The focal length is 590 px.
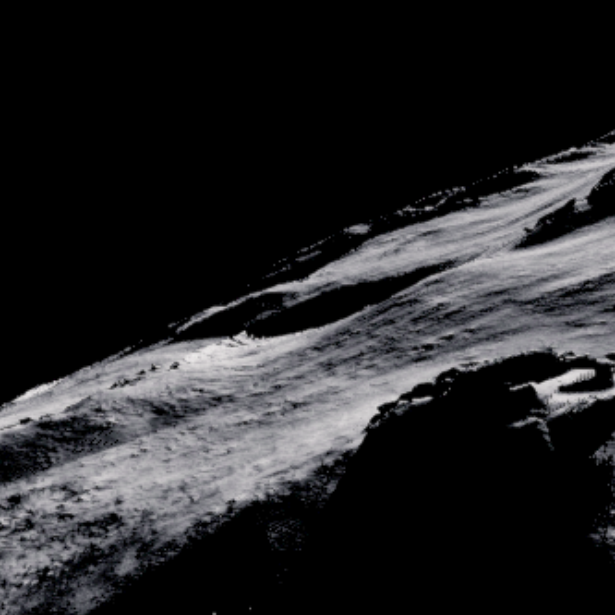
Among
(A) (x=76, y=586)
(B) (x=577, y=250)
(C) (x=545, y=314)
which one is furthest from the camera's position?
(B) (x=577, y=250)

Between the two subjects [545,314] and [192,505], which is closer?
[192,505]

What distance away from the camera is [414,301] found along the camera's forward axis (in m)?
32.6

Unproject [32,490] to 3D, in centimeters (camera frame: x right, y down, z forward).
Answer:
(-1243, 862, 2851)

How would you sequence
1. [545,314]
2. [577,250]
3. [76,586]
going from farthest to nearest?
[577,250] → [545,314] → [76,586]

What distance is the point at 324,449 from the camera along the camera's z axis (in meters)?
14.1

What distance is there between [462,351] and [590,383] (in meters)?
7.97

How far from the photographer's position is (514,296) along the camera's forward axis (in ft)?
79.1

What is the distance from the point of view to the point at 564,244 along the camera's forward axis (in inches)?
1404

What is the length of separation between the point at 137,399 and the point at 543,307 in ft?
84.2

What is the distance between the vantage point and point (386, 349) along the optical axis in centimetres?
2566

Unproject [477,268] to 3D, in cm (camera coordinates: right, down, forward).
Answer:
(999, -215, 3399)

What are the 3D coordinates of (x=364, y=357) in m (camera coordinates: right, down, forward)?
(2.66, 2.34, 26.40)

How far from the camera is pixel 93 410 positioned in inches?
1428

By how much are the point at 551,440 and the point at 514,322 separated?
12.2m

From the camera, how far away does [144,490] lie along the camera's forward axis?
68.6 feet

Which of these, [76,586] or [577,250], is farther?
[577,250]

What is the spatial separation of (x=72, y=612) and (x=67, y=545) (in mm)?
6740

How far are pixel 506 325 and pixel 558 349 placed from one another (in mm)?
4560

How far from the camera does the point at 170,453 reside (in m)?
25.1

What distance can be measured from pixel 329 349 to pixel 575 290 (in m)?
15.0

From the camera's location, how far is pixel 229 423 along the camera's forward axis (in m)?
25.9
